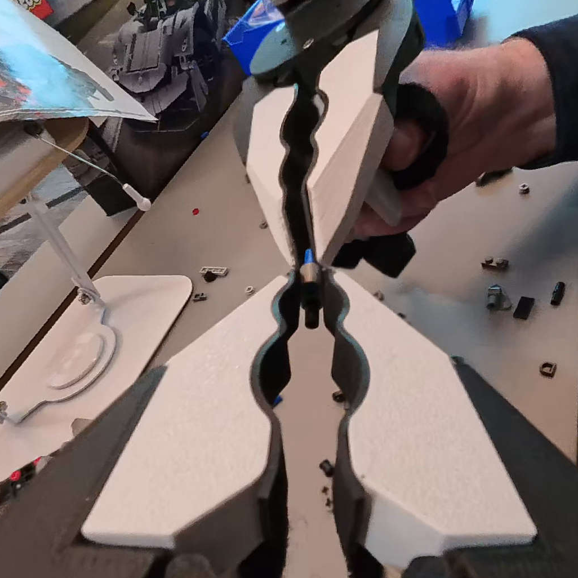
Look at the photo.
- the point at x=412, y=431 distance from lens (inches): 3
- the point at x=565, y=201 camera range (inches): 13
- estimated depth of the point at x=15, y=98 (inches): 13
